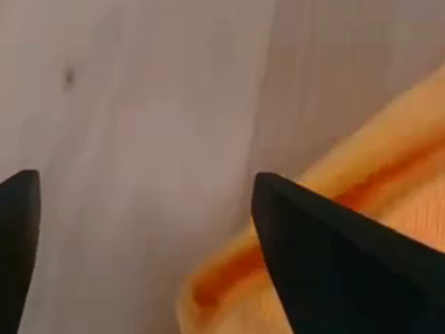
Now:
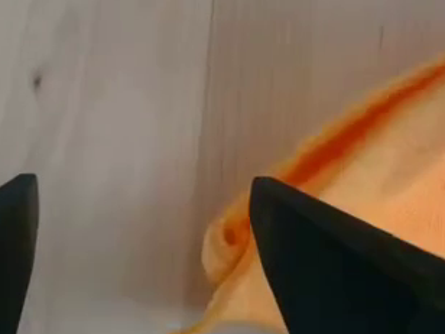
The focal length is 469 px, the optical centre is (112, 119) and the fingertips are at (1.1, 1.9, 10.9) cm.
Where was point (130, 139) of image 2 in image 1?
[166, 149]
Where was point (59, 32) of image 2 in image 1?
[98, 30]
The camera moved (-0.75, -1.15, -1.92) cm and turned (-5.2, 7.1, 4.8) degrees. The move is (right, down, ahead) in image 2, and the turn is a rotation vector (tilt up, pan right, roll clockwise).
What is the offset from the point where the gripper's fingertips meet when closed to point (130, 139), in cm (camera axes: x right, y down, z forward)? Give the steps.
In image 1: (166, 149)
Lens distortion: small
Without the rotation = (166, 149) rotated by (5.2, -7.1, -4.8) degrees = (108, 104)
Disparity in y = 104 - 139 = -35 px
Pixels from centre = 104 - 119 = -15 px
Depth = (focal length * move down - pixels from centre * move ahead) / disparity = (469 * (-1.15) - (-15) * (-1.92)) / (-35) = (-539.35 - 28.8) / (-35) = -568.15 / (-35) = 16.2 cm
Right of the camera = (x - centre x) * depth / focal length = (130 - 112) * 16.2 / 469 = 0.6 cm
Down from the camera = (y - centre y) * depth / focal length = (139 - 119) * 16.2 / 469 = 0.7 cm
From the fingertips = (right, down, depth) - fingertips = (0.6, 0.7, 16.2) - (1.1, 1.9, 10.9) = (-0.5, -1.2, 5.3) cm
Between the fingers? no
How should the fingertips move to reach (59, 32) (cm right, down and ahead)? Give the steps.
In image 1: (98, 30)
Lens distortion: small
Without the rotation = (98, 30) rotated by (5.2, -7.1, -4.8) degrees = (29, -12)
Disparity in y = -12 - 32 = -44 px
Pixels from centre = -12 - 119 = -131 px
Depth = (focal length * move down - pixels from centre * move ahead) / disparity = (469 * (-1.15) - (-131) * (-1.92)) / (-44) = (-539.35 - 251.52) / (-44) = -790.87 / (-44) = 18.0 cm
Right of the camera = (x - centre x) * depth / focal length = (59 - 112) * 18.0 / 469 = -2.0 cm
Down from the camera = (y - centre y) * depth / focal length = (32 - 119) * 18.0 / 469 = -3.3 cm
From the fingertips = (right, down, depth) - fingertips = (-2.0, -3.3, 18.0) - (1.1, 1.9, 10.9) = (-3.1, -5.2, 7.1) cm
Between the fingers? no
